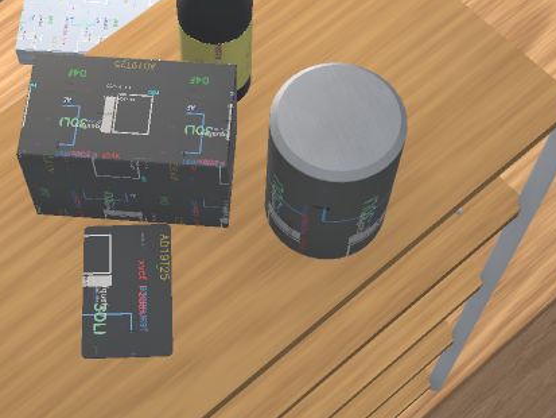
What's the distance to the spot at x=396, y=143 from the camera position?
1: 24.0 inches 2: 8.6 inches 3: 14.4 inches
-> 1: 24.0 inches
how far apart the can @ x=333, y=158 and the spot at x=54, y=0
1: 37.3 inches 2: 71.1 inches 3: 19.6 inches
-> 1: 37.3 inches
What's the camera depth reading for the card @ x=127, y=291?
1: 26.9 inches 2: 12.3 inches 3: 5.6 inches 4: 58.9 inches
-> 1: 26.9 inches
